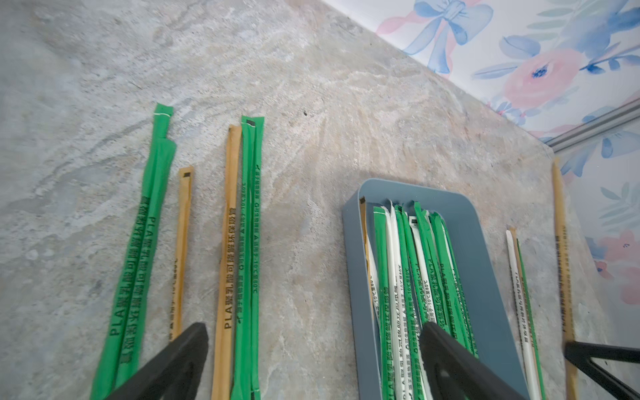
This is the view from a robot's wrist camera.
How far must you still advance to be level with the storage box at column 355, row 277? 9.4 cm
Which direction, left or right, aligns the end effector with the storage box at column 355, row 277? Right
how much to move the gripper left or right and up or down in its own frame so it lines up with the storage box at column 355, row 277 Right by 3.6 cm; down by 6.4 cm
